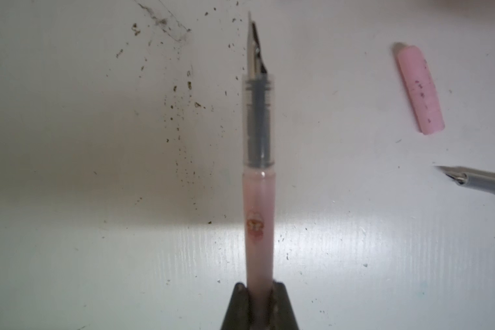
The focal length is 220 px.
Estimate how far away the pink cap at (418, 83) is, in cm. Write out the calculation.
Real size: about 6.3 cm
Edge pixels: (404, 44), (435, 132)
Size in the image = sqrt((435 - 404)^2 + (132 - 44)^2) = 93 px
Depth = focal length * real size / size in the image = 220 * 6.3 / 93 = 14.9 cm
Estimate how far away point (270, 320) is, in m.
0.079
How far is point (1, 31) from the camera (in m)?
0.150
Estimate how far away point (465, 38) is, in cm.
15.3
